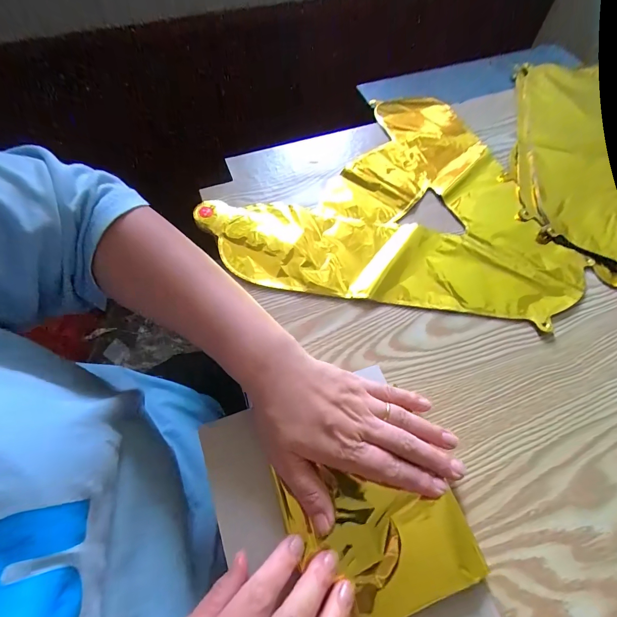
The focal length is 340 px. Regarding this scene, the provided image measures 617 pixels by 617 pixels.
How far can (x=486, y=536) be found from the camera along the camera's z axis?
248 mm

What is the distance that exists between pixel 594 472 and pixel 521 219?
0.881 feet

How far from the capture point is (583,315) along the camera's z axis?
0.339m

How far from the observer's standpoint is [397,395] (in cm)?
27.5

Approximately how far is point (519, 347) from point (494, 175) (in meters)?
0.238

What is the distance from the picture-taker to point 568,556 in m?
0.244

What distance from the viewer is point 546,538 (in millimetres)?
249

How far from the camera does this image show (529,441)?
0.922 feet

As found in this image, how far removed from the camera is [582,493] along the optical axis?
10.39 inches

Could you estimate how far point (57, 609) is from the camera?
0.153m

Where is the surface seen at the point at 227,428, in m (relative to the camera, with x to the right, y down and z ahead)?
(-0.068, 0.101, 0.283)

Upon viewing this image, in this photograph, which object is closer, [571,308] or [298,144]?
[571,308]

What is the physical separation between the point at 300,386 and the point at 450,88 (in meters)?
0.632

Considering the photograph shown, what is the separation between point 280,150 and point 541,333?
36.9 cm

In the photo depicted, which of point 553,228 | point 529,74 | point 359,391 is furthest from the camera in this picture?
point 529,74

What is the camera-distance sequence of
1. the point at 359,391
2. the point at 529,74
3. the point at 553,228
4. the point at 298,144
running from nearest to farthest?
the point at 359,391
the point at 553,228
the point at 298,144
the point at 529,74

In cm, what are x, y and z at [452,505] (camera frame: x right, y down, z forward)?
(10.3, 14.1, 24.1)

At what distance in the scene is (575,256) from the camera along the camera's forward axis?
37.3cm

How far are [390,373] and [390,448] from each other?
0.246 ft

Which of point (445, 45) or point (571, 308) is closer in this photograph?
point (571, 308)

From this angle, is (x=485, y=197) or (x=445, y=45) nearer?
(x=485, y=197)

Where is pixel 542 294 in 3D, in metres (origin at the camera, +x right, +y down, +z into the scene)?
(0.241, -0.015, 0.348)

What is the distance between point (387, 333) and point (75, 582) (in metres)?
0.269
